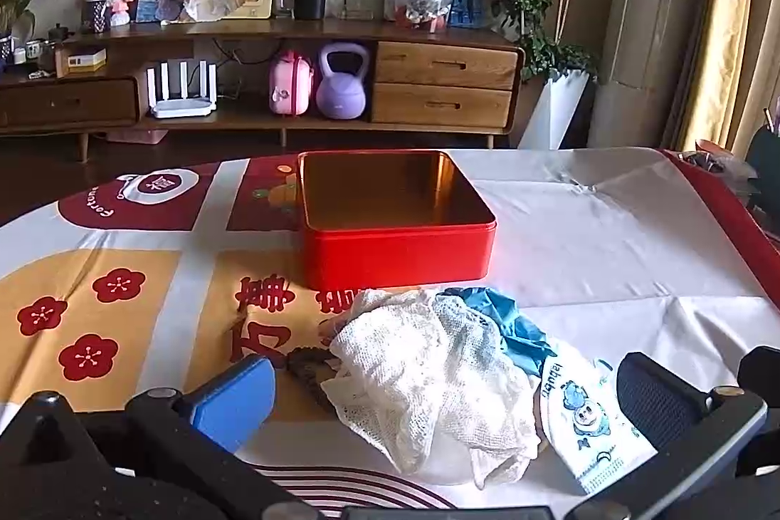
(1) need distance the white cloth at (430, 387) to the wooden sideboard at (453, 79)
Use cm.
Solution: 160.3 centimeters
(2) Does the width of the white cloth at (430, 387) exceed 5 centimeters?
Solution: Yep
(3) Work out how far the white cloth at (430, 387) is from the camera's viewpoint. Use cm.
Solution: 29.0 centimeters
